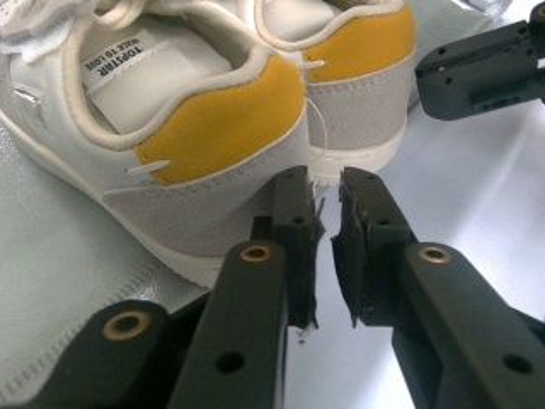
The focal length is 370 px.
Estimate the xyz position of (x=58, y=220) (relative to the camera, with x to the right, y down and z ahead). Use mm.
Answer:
(-78, 6, 141)

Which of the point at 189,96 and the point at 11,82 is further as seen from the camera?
the point at 11,82

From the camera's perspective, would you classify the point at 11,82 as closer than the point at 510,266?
Yes

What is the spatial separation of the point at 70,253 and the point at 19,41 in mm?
69

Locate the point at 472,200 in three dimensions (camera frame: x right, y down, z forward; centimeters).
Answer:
(10.0, -0.2, 17.6)

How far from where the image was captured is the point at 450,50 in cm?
14.3

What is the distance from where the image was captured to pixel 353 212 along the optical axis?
0.089 meters

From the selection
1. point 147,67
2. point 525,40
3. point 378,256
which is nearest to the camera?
point 378,256

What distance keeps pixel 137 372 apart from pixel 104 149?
0.169 ft

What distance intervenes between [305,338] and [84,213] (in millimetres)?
95

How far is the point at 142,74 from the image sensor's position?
0.097 metres

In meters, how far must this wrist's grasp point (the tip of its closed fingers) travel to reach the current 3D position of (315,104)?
0.033

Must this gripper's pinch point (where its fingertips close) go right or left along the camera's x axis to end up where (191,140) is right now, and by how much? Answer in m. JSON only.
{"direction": "left", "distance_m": 0.031}

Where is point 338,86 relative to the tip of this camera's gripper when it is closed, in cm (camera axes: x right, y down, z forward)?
(0.8, -3.4, 1.2)

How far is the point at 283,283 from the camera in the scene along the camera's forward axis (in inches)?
2.60

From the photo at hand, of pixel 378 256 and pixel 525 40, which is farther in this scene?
pixel 525 40

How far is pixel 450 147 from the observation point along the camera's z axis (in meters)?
0.193

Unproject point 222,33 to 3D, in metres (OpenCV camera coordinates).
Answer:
(-0.013, -0.045, 0.099)

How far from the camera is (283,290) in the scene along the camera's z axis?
0.065 metres

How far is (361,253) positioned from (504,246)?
0.406 ft

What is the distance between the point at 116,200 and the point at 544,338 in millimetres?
96

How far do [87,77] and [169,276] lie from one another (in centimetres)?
7.1

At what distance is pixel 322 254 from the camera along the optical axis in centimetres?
14.7

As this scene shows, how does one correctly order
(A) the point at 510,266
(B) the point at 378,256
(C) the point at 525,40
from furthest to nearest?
(A) the point at 510,266
(C) the point at 525,40
(B) the point at 378,256

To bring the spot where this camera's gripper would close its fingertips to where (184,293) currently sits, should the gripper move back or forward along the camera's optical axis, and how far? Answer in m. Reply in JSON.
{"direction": "forward", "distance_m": 0.026}

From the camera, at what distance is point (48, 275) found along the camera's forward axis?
13.1cm

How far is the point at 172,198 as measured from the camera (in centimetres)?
9.5
